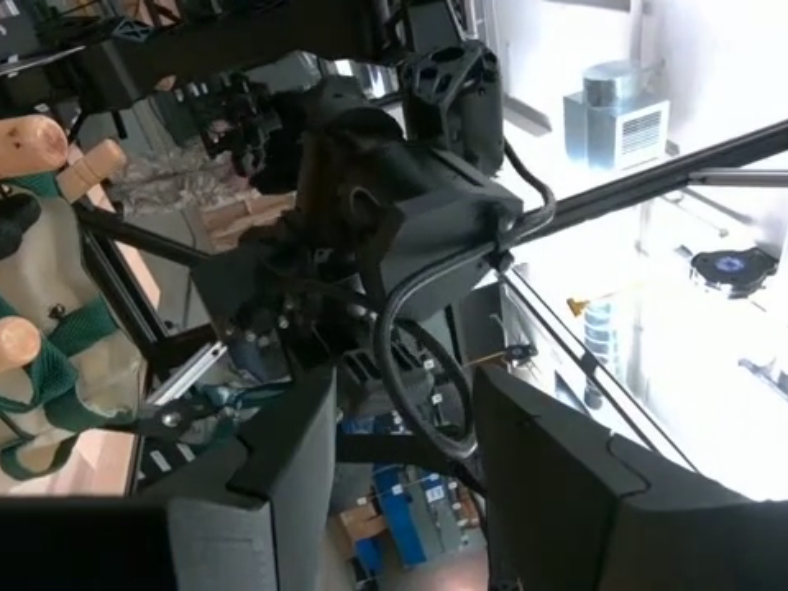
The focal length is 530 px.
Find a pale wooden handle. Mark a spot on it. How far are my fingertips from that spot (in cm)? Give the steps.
Where the fingertips would meet: pixel (409, 393), depth: about 11.0 cm
Pale wooden handle: pixel (102, 161), depth: about 32.4 cm
Forward = object depth - fingertip depth = 32.4 - 11.0 = 21.4 cm
Right of the fingertips: about -16.8 cm
Down from the fingertips: about -10.4 cm
Distance = sqrt(forward^2 + right^2 + down^2) = sqrt(21.4^2 + (-16.8)^2 + (-10.4)^2) = 29.1 cm
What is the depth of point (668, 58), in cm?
258.1
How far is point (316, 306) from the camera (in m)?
0.296
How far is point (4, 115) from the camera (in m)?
0.557
